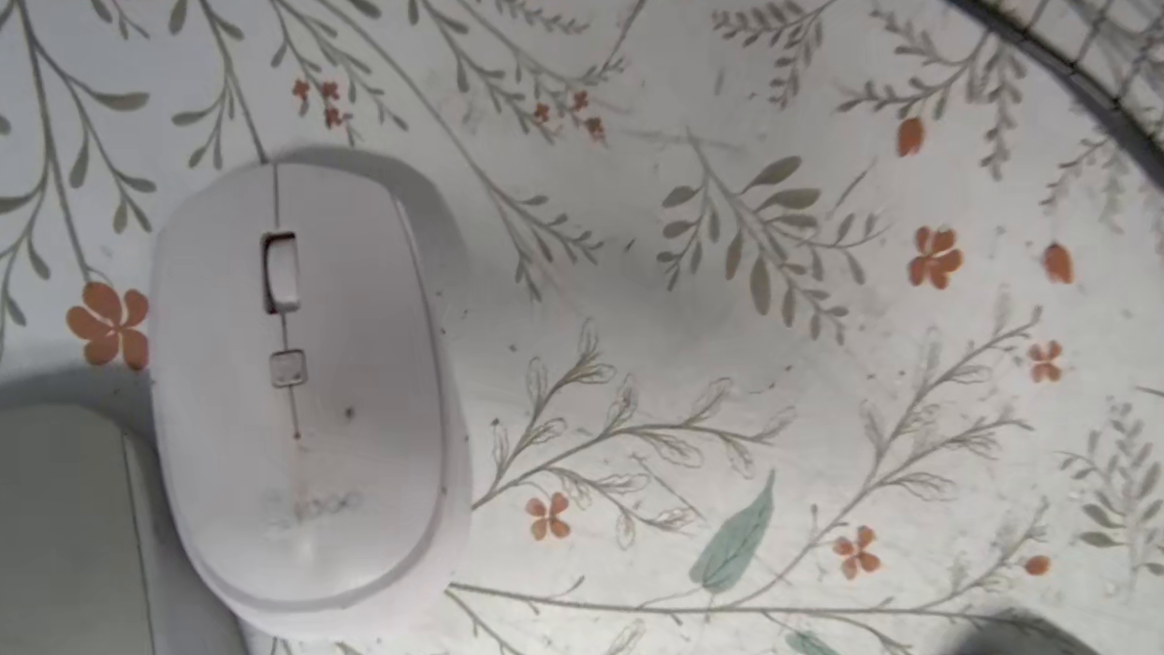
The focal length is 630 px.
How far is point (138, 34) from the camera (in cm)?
14.1
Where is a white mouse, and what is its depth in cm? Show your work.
Position in the image: (304, 397)
Edges: (264, 167), (347, 636)
Span in the image = sqrt((347 - 264)^2 + (636 - 167)^2) = 476 px
True span ≈ 9.7 cm
Distance = focal length * true span / span in the image = 630 * 9.7 / 476 = 12.8 cm
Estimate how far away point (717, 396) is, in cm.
16.7
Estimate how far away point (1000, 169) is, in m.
0.17
